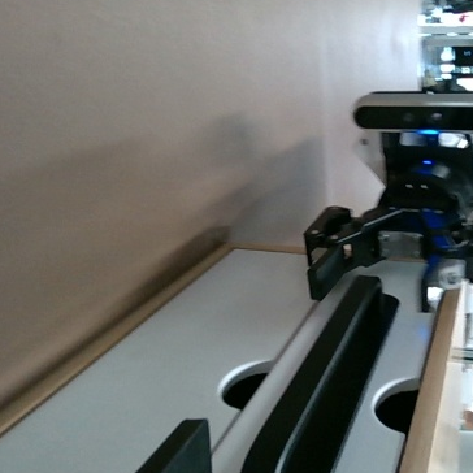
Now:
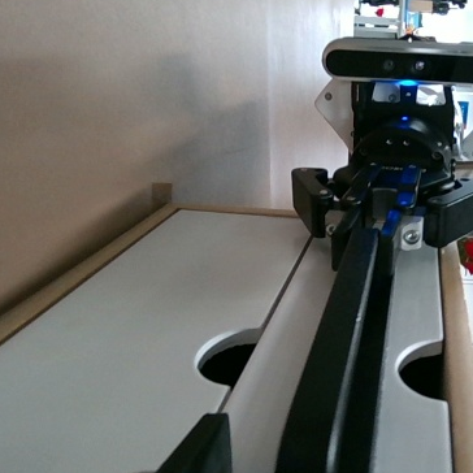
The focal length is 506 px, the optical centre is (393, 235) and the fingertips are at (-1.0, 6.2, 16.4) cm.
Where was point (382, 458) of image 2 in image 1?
out of view
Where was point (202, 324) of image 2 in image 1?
[231, 355]
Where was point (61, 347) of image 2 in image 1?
[125, 373]
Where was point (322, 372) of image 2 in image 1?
[292, 403]
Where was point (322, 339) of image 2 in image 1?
[301, 375]
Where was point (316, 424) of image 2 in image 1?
[273, 446]
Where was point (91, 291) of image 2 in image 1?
[155, 324]
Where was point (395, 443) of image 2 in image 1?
[352, 466]
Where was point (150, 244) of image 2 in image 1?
[206, 282]
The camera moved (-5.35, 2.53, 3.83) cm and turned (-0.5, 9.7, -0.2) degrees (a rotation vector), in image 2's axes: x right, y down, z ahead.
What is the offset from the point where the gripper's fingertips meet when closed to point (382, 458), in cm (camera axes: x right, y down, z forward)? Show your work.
In image 1: out of view, so can't triangulate
Depth ≈ 16.2 cm
Right of the camera = (x - centre x) · depth / focal length = (382 - 393) · 16.2 / 506 = -0.4 cm
Down from the camera = (y - centre y) · depth / focal length = (458 - 235) · 16.2 / 506 = 7.1 cm
From the fingertips = (right, down, depth) - fingertips = (-0.4, 7.1, 16.2) - (-1.0, 6.2, 16.4) = (0.6, 0.9, -0.2) cm
Between the fingers? yes
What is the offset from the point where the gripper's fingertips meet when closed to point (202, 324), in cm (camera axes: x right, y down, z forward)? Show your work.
In image 1: (231, 355)
Lens distortion: small
With the camera's turn undone = (231, 355) rotated by (0.5, -9.7, 0.2) degrees = (130, 358)
Shift in x = 130 - 202 = -72 px
Pixels from centre = 130 - 393 = -263 px
Depth = (focal length · move right - pixels from centre · move ahead) / shift = (506 · (-5.35) - (-263) · 3.83) / (-72) = (-2707.1 - (-1007.29)) / (-72) = -1699.81 / (-72) = 23.6 cm
Right of the camera = (x - centre x) · depth / focal length = (202 - 393) · 23.6 / 506 = -8.9 cm
Down from the camera = (y - centre y) · depth / focal length = (324 - 235) · 23.6 / 506 = 4.2 cm
From the fingertips = (right, down, depth) - fingertips = (-8.9, 4.2, 23.6) - (-1.0, 6.2, 16.4) = (-7.9, -2.0, 7.2) cm
Between the fingers? no
